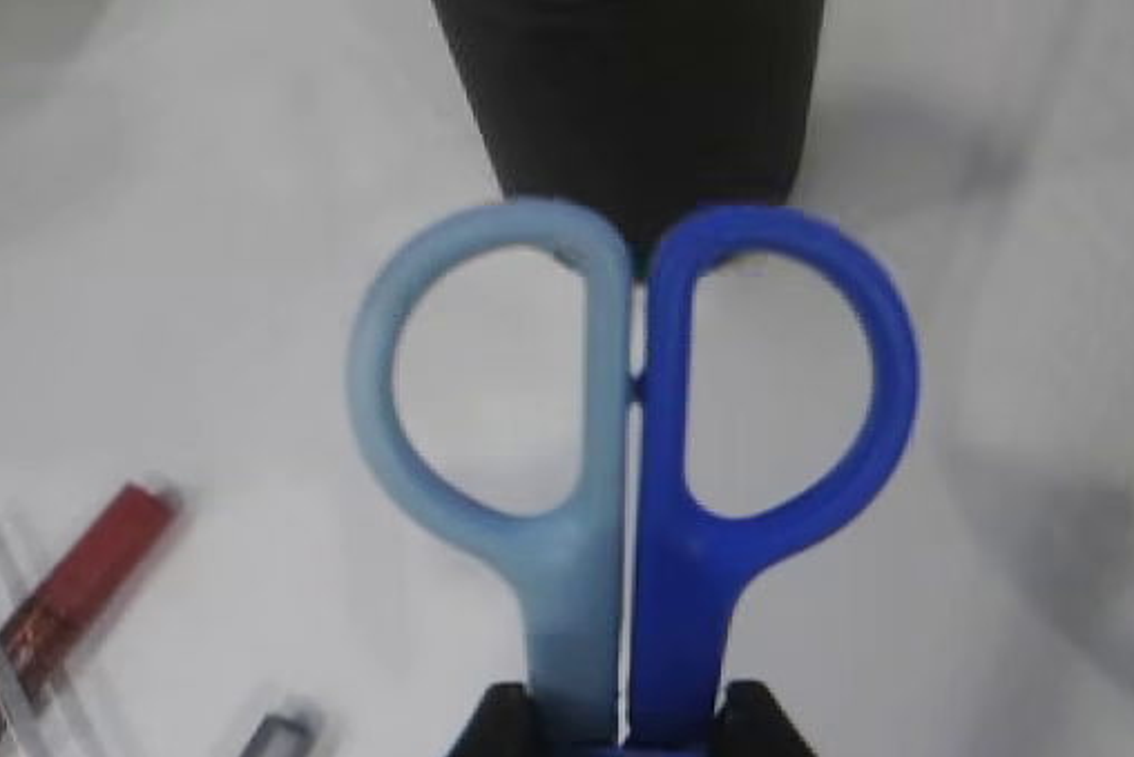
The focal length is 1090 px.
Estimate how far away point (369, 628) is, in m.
0.260
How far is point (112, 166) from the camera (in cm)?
29.3
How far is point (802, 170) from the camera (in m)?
0.276
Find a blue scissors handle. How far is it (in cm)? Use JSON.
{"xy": [697, 559], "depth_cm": 10.7}
